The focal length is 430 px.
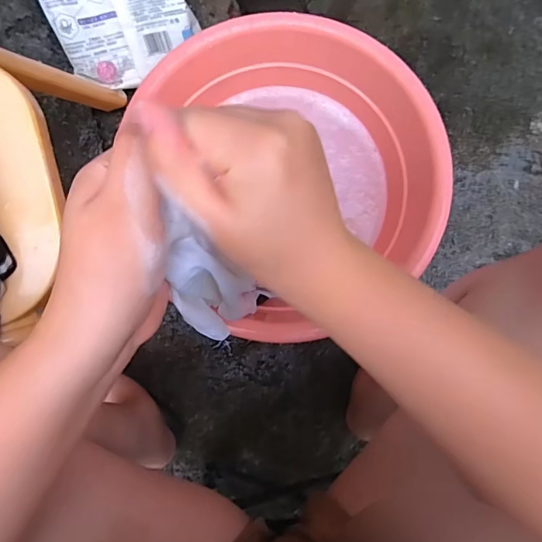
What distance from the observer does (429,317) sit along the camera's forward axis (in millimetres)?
210

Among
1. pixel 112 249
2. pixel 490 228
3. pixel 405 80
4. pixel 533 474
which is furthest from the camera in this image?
pixel 490 228

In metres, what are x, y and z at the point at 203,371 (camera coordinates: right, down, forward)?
(-0.108, 0.154, 0.698)

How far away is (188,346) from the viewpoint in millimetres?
699

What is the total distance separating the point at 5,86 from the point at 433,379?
45.0 centimetres

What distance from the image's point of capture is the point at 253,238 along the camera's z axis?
0.608 ft

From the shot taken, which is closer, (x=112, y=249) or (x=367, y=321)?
(x=112, y=249)

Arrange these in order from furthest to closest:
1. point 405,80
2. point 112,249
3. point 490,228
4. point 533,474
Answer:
point 490,228, point 405,80, point 533,474, point 112,249

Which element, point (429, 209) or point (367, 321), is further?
point (429, 209)

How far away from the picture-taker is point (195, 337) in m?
0.699

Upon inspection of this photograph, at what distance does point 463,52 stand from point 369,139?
0.227 m

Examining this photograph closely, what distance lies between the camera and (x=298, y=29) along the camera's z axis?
22.72 inches

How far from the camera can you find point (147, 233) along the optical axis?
191mm

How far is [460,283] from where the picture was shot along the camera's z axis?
14.29 inches

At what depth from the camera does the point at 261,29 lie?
0.578m

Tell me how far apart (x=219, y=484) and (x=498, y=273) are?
0.532m

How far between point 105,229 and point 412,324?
0.149m

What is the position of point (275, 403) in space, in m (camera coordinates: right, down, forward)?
(0.006, 0.202, 0.695)

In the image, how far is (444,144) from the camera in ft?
1.873

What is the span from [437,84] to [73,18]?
581mm

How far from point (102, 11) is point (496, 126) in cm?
64.2

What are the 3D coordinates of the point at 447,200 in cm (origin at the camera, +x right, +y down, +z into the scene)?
(23.3, -9.6, 56.7)

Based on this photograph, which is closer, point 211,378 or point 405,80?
point 405,80
